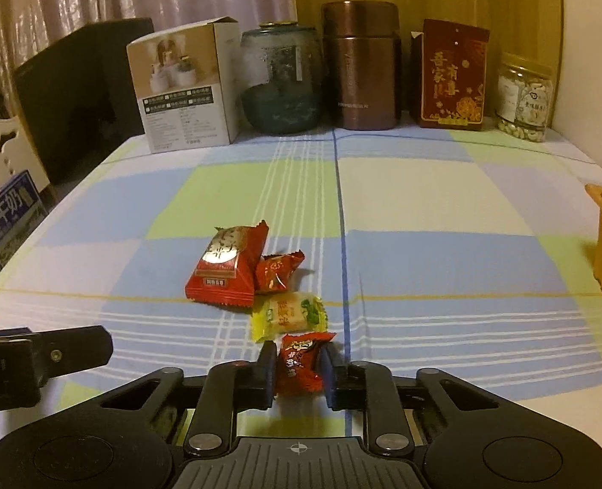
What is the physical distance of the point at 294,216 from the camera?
275 millimetres

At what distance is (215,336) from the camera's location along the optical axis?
0.180 meters

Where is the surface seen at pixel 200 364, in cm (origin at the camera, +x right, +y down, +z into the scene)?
(-5.7, 6.7, 16.5)

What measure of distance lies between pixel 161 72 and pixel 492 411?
0.470 metres

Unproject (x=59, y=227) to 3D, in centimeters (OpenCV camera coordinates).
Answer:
(-29.3, -2.8, 30.7)

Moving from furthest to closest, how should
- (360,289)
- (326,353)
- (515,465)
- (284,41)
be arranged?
(284,41), (360,289), (326,353), (515,465)

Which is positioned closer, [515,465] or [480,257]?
[515,465]

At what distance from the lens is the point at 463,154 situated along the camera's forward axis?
358 mm

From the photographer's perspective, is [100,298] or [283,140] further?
[283,140]

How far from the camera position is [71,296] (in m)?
0.214

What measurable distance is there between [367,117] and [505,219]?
0.249m

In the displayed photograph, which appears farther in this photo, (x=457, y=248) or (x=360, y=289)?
(x=457, y=248)

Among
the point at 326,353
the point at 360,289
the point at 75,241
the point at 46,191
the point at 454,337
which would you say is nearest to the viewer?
the point at 326,353

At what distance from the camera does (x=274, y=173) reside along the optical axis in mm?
344

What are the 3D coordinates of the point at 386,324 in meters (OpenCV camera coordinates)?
(0.050, 0.046, 0.177)

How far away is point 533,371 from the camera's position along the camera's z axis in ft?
0.444

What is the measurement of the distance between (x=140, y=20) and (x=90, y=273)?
768 millimetres

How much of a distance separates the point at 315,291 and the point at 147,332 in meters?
0.113

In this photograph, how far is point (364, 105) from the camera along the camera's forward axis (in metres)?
0.412

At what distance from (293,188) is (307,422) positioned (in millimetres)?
228

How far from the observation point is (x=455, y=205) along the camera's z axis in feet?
0.882

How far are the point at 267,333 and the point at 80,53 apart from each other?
0.721 metres

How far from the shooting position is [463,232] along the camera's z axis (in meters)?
0.237
